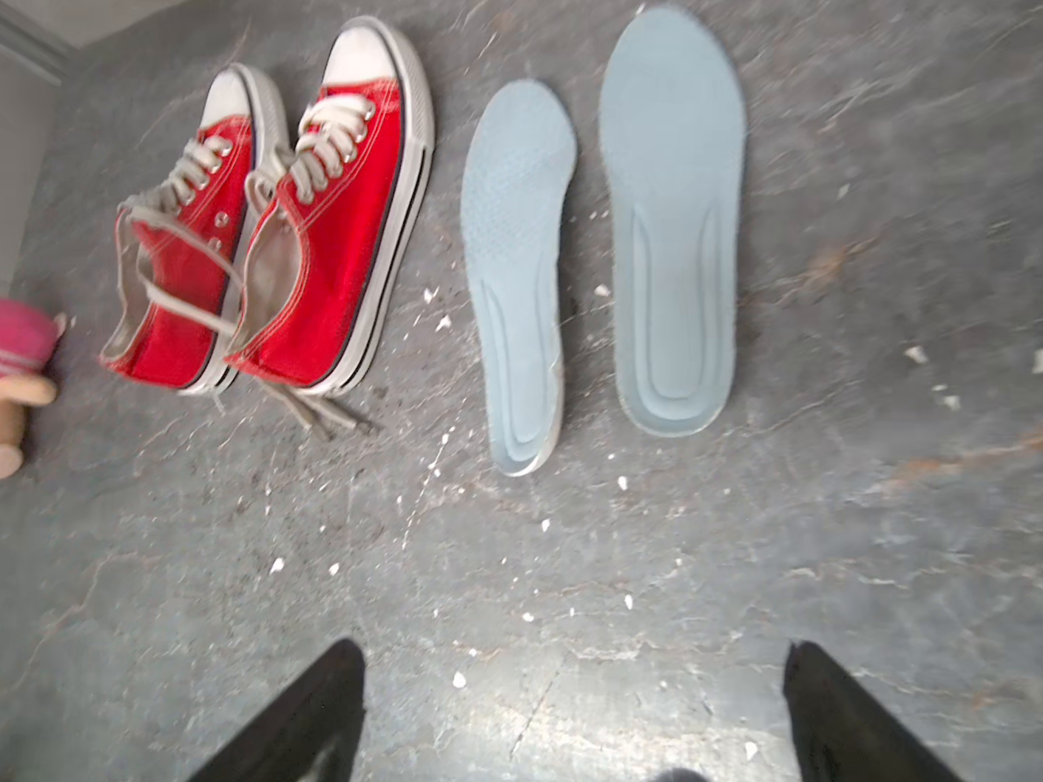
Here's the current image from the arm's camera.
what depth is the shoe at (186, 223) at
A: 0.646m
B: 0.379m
B
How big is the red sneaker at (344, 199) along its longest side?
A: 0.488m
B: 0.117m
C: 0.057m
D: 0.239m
D
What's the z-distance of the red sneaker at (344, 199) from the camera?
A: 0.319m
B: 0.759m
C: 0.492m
A
